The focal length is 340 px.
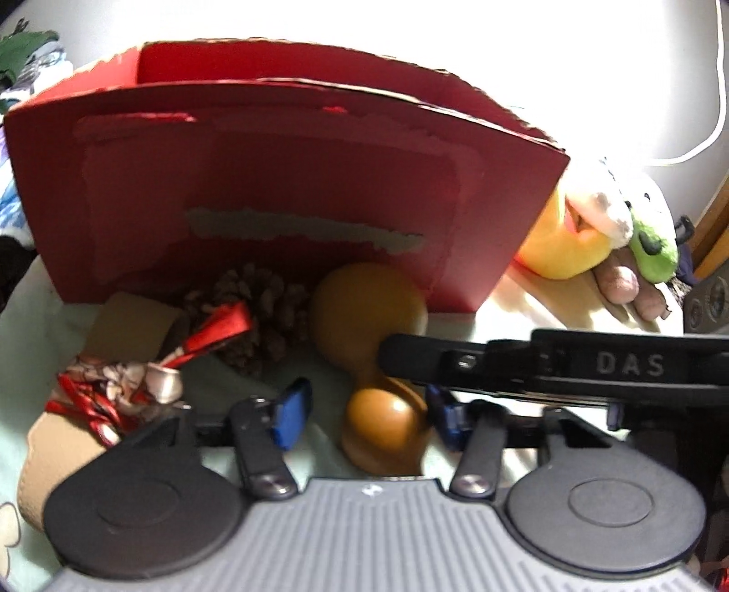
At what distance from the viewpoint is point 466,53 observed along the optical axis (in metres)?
0.537

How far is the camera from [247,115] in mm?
106

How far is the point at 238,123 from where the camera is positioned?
4.22 inches

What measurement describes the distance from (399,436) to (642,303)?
350mm

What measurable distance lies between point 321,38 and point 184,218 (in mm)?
588

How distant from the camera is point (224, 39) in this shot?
20.1 cm

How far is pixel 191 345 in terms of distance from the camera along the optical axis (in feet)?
0.361

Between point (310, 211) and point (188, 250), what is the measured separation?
0.065 meters

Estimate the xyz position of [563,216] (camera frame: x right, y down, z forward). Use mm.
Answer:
(158, -72, 247)

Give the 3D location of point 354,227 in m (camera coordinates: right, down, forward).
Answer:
(-0.010, -0.036, 0.159)

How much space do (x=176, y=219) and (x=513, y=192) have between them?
166mm

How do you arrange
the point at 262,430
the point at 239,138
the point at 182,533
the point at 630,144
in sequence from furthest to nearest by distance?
the point at 630,144 → the point at 239,138 → the point at 262,430 → the point at 182,533

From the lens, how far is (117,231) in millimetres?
128

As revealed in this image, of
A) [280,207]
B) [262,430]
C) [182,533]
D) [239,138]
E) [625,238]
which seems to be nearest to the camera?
[182,533]

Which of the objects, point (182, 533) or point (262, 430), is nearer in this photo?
point (182, 533)

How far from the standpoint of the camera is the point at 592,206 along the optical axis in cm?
22.5

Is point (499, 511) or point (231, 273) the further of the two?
point (231, 273)

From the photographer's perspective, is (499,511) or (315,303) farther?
(315,303)

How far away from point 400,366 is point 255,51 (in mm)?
278

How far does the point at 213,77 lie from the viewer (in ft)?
0.729

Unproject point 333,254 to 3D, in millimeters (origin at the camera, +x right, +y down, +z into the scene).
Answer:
(-21, -24, 170)

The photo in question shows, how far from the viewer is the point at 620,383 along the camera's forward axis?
7.6cm

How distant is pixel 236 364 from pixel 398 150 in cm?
12.2
